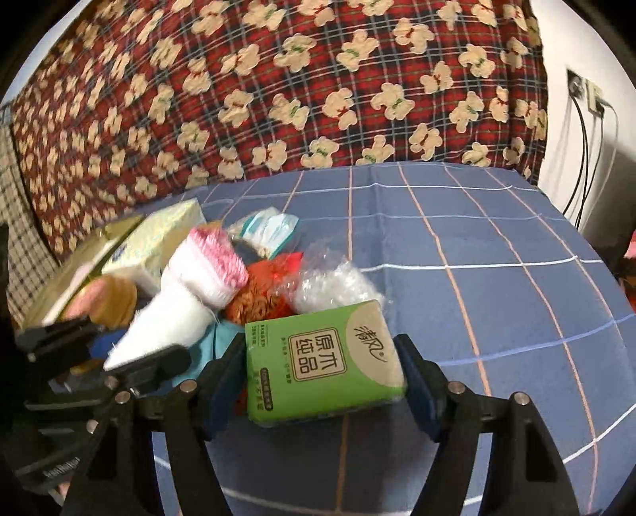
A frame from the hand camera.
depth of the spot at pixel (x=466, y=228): 0.235 m
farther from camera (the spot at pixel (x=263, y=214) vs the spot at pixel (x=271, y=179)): the spot at pixel (x=271, y=179)
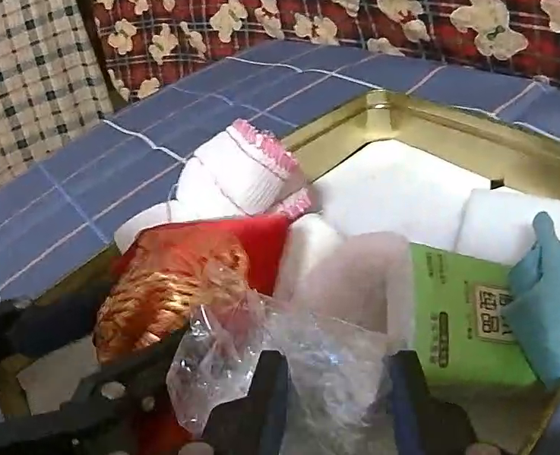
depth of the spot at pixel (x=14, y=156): 0.927 m
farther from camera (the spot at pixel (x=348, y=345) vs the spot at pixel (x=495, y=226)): the spot at pixel (x=495, y=226)
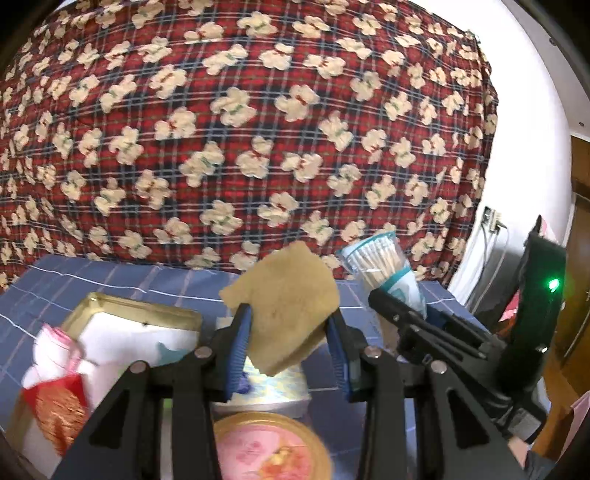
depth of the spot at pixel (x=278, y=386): 0.190 m
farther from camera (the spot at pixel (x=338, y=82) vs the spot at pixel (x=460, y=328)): the spot at pixel (x=338, y=82)
